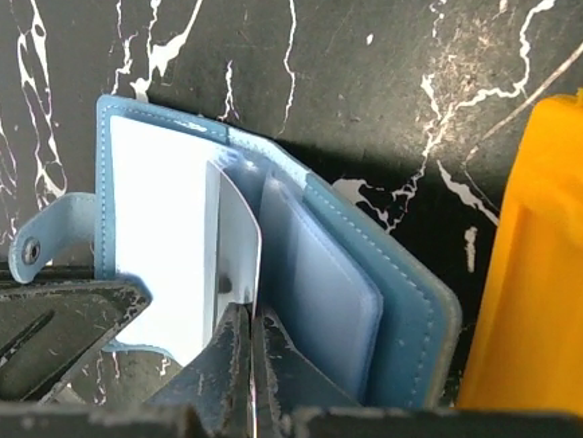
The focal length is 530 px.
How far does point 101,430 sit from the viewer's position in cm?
3.2

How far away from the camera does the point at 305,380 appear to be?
0.293 feet

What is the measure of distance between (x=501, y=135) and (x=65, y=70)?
0.170 metres

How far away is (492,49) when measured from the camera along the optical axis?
0.368ft

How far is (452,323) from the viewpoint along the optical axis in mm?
99

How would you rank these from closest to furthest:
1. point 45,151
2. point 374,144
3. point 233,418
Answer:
1. point 233,418
2. point 374,144
3. point 45,151

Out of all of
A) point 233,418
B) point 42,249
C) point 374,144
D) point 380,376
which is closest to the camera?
point 233,418

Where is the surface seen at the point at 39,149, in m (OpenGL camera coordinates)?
(-0.118, 0.032, -0.240)

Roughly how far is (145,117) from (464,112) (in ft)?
0.342

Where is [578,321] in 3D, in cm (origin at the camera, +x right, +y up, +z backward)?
(4.1, -1.5, -7.7)

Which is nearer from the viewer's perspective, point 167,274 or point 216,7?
point 216,7

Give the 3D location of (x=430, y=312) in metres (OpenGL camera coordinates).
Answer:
(0.026, -0.018, -0.100)

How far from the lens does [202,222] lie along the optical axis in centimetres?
17.2

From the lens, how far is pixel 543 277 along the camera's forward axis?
8.1 centimetres

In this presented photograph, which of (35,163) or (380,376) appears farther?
(35,163)

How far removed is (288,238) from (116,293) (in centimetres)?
8.7

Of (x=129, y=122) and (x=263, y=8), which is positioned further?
(x=129, y=122)

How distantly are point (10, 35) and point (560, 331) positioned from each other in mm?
241

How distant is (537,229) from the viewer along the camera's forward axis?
81 mm

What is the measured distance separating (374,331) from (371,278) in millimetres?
11

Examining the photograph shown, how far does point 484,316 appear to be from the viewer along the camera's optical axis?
9.4 centimetres

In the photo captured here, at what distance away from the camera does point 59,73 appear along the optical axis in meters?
0.212

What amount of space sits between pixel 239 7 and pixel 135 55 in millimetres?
51
